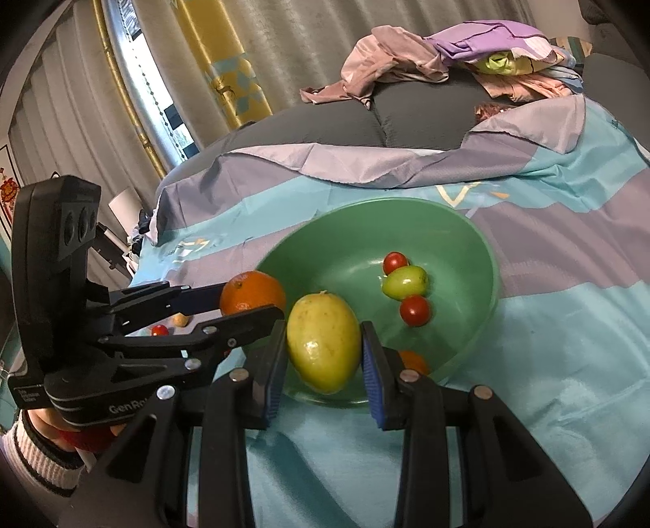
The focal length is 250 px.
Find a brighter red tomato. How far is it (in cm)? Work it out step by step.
Pixel: (393, 261)
Endpoints: (382, 267), (404, 255)
Size in the image = √((404 − 382)² + (267 − 255)²) = 25 px
Physical size ≈ 2.6 cm
Depth = focal length × physical size ÷ size in the image = 250 × 2.6 ÷ 25 = 26.0 cm
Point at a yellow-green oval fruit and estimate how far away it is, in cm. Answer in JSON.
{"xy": [323, 332], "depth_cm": 9.6}
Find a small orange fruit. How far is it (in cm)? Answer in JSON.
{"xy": [249, 290], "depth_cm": 14.7}
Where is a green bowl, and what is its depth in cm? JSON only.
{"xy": [337, 254], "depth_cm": 28.0}
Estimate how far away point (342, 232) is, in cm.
27.0
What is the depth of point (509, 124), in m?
0.314
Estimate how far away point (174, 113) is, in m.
0.919
